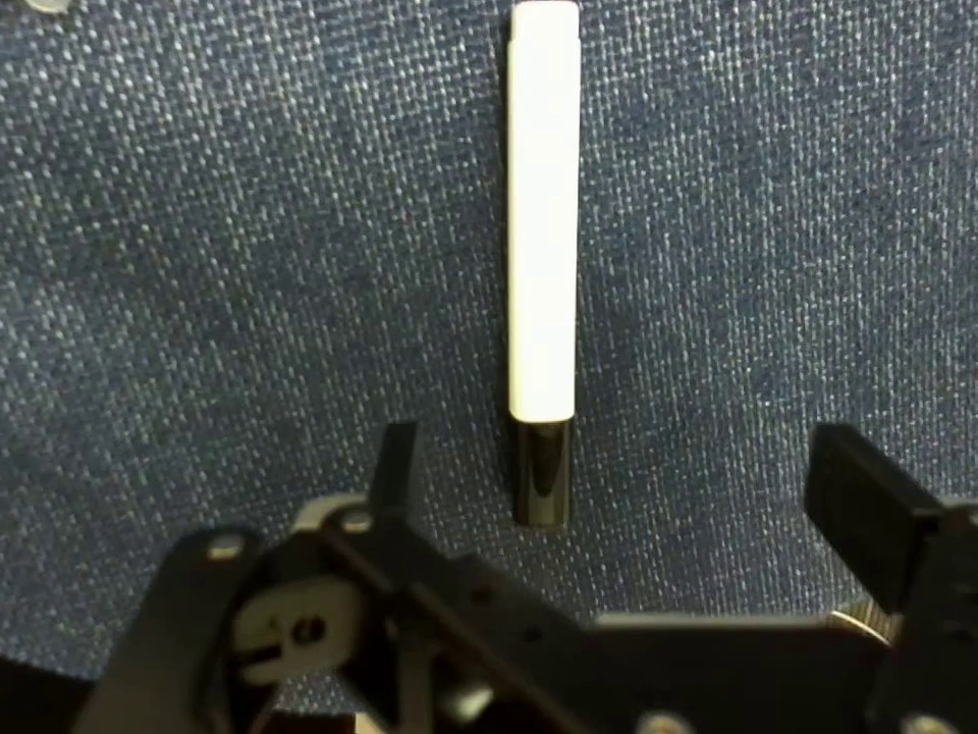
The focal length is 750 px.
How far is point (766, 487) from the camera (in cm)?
24.3
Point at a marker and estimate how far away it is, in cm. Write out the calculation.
Location: (543, 225)
Edges: (506, 263), (577, 264)
Size in the image = √((577 - 506)² + (264 - 263)²) = 71 px
Physical size ≈ 1.9 cm
Depth = focal length × physical size / size in the image = 750 × 1.9 / 71 = 20.1 cm
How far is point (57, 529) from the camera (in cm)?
22.0
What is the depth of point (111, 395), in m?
0.207
